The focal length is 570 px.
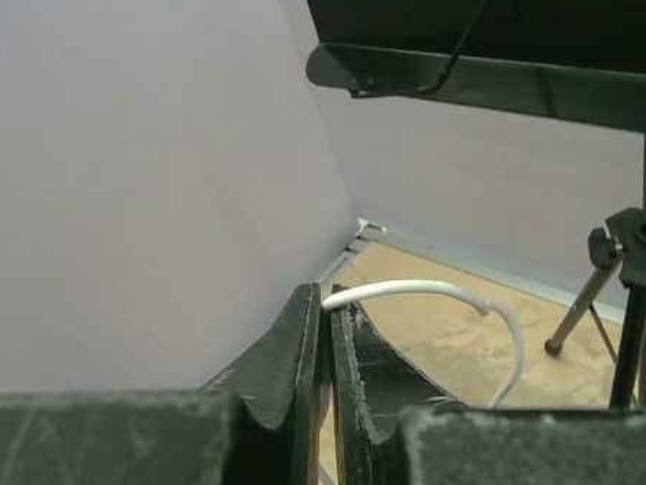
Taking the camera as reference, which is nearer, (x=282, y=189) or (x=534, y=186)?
(x=534, y=186)

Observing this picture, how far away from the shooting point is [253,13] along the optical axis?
71.0cm

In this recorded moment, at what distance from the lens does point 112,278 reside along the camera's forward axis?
2.206ft

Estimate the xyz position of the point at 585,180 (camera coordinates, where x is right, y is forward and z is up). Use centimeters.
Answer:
(27.9, 59.8, 6.6)

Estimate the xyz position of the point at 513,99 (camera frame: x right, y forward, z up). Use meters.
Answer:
(0.092, 0.272, 0.069)

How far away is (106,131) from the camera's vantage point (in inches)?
24.47

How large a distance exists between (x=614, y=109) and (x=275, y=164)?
59.3 cm

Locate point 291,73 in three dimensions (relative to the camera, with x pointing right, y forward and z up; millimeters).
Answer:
(-44, 780, 232)

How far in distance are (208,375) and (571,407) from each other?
0.82 meters

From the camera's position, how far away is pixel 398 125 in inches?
29.17

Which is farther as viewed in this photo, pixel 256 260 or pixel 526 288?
pixel 256 260

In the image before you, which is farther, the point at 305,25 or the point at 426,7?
the point at 305,25

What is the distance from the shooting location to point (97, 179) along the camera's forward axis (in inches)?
24.77

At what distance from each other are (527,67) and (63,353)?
58.8 centimetres

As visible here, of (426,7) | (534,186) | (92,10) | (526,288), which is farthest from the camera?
(526,288)

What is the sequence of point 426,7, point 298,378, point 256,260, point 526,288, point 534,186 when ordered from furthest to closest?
point 256,260 → point 526,288 → point 534,186 → point 426,7 → point 298,378

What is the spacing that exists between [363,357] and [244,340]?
30.64 inches

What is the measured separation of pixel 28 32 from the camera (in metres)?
0.54

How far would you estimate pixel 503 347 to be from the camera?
0.68 meters

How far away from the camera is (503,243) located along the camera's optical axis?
74.8 cm

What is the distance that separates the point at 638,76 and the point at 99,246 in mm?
571

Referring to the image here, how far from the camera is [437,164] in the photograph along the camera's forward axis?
738 mm

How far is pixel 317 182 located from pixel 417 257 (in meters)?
0.19
